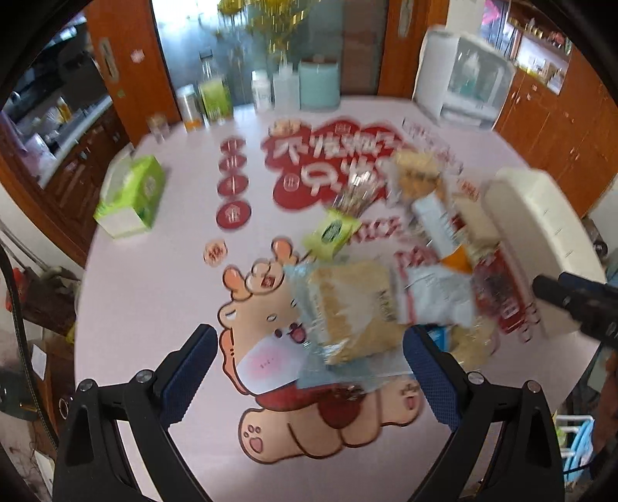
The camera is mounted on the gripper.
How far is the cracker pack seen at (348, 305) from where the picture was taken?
Somewhere near 22.7 centimeters.

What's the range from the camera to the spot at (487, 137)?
It's 50.3 centimeters away.

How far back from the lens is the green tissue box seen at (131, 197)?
About 28.0 centimeters.

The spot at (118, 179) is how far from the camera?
Somewhere near 27.7 centimeters.

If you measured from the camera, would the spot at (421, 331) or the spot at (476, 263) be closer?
Going with the spot at (421, 331).

